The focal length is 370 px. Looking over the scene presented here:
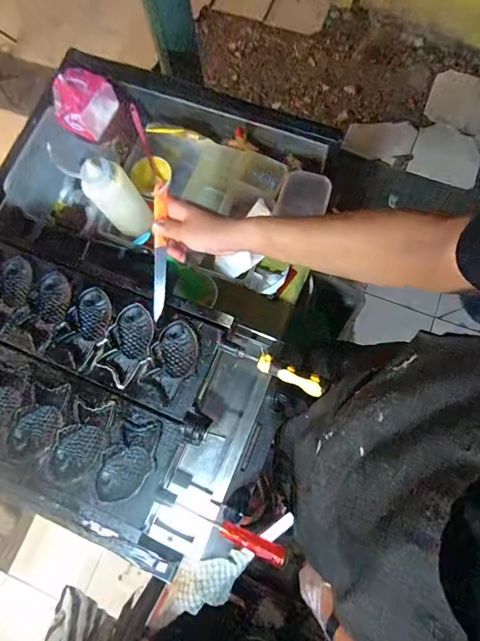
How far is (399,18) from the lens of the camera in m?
1.686

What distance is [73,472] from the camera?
0.549 m

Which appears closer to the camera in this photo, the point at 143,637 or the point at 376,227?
the point at 376,227

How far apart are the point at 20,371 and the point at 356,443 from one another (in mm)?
519

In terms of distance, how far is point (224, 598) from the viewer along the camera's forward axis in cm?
68.0

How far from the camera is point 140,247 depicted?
71.4 cm

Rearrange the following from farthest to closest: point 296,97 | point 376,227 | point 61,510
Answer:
1. point 296,97
2. point 61,510
3. point 376,227

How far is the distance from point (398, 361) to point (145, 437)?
0.376m

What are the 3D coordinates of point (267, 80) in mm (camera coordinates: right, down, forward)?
(126, -1081, 1667)

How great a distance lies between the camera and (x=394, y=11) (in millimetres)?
1685

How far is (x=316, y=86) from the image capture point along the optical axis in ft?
5.534

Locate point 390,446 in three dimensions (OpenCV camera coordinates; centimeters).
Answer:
(11.9, 10.0, 29.3)

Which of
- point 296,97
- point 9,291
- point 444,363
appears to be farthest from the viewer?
point 296,97

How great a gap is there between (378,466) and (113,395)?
0.407m

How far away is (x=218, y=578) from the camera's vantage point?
0.674 m

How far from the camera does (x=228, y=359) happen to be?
0.630m

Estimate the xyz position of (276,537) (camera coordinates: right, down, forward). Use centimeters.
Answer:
(6.4, 38.3, 65.2)

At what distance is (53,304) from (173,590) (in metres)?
0.563

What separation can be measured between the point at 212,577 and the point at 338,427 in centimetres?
47.9

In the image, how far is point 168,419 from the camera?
0.553m

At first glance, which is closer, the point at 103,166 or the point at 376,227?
the point at 376,227

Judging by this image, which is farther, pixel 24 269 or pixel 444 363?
pixel 24 269

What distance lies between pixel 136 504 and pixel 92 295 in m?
0.332
